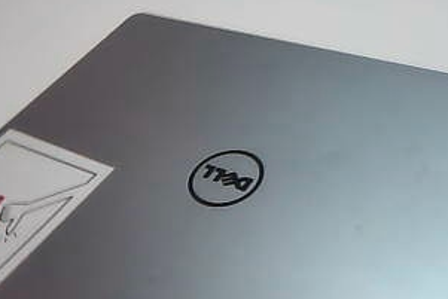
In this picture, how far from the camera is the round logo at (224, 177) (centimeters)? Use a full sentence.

The estimated depth of the round logo at (224, 177) from the camera is 34.7cm.

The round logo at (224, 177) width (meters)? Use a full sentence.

Width-wise, the round logo at (224, 177) comes in at 0.040m.

